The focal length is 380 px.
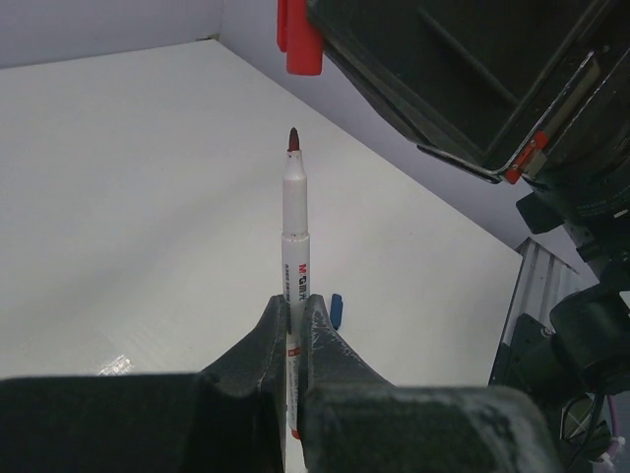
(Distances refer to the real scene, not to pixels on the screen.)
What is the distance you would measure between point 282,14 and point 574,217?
19.6 cm

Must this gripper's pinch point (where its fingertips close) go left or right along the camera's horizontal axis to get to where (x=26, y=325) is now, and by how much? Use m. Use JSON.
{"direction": "left", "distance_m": 0.223}

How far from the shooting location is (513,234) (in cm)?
67.7

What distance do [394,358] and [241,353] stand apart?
34.4 centimetres

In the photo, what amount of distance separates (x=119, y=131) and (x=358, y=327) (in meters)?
0.385

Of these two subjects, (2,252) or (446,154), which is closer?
(446,154)

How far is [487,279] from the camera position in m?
0.560

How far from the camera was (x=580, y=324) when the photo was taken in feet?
1.187

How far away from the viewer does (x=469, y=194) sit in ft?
2.246

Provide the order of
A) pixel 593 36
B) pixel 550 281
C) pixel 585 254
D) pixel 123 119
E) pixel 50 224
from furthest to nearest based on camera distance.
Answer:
pixel 550 281 → pixel 123 119 → pixel 50 224 → pixel 585 254 → pixel 593 36

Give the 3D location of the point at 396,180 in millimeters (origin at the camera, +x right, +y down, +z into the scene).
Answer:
(129, -100, 652)

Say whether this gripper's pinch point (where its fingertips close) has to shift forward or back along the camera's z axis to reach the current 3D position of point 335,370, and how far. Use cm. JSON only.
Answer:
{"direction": "back", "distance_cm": 6.5}

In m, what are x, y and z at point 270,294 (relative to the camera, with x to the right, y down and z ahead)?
(-0.052, 0.057, 0.403)

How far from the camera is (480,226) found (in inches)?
27.53

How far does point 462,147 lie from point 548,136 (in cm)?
3.2

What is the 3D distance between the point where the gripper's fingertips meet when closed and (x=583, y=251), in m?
0.200

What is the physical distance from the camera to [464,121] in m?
0.132

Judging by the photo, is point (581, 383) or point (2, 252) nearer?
point (2, 252)

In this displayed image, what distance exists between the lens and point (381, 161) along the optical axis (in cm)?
68.0

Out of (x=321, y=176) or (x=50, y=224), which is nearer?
(x=50, y=224)

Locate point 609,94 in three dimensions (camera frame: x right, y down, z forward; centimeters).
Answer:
(10.1, -5.1, 13.2)

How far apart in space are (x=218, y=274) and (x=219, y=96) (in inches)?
14.21

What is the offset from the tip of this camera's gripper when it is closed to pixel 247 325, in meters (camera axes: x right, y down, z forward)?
(-0.062, 0.058, 0.220)

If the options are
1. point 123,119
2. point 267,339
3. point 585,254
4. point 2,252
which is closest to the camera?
point 267,339

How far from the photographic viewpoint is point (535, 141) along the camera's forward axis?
13.1 centimetres

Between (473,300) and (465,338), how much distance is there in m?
0.073

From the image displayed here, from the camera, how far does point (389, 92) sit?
12.1 centimetres
